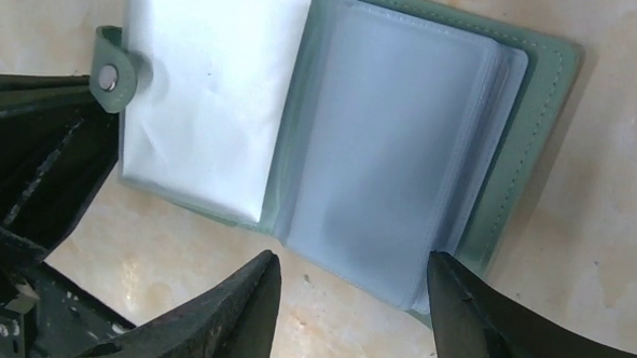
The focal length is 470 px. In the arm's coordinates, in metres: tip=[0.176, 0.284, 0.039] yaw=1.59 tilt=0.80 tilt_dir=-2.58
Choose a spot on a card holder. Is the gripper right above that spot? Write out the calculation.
Card holder: pixel (416, 97)
Where the gripper would land: (377, 246)
Offset right in the image: about 0.014 m
Offset up in the image: about 0.051 m
Image right, in the arm's axes = (cos(yaw), sin(yaw)) = (cos(1.59), sin(1.59)) = (-0.019, 1.000)
Image up, in the arm's axes = (-sin(yaw), cos(yaw)) = (-1.000, -0.019)
Move = offset right * image right + offset up * image up = 0.014 * (-0.019, 1.000) + 0.051 * (-1.000, -0.019) = (-0.051, 0.013) m
New position = tip + move = (0.176, 0.284) + (-0.051, 0.013) = (0.125, 0.297) m
Length of the move = sqrt((-0.051)^2 + 0.013^2) = 0.053 m
Lined up (within 0.02 m)? 0.053 >= 0.02, so no
